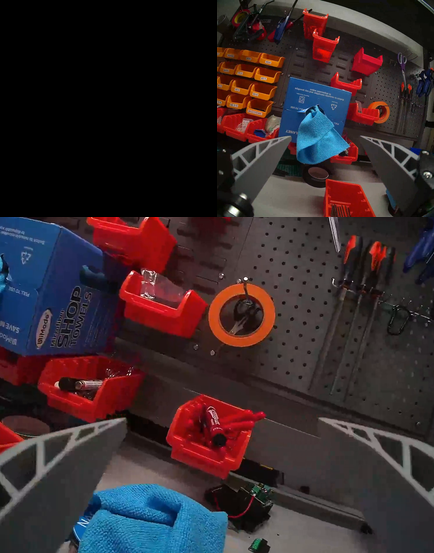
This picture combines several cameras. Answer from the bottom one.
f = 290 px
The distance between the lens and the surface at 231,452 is 396 mm.
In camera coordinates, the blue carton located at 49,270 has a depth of 339 mm.
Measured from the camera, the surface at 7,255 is 343 mm away.
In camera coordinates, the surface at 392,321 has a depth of 492 mm.
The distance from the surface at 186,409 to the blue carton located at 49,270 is 263 mm.
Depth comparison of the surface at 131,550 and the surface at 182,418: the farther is the surface at 182,418.
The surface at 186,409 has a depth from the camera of 405 mm.
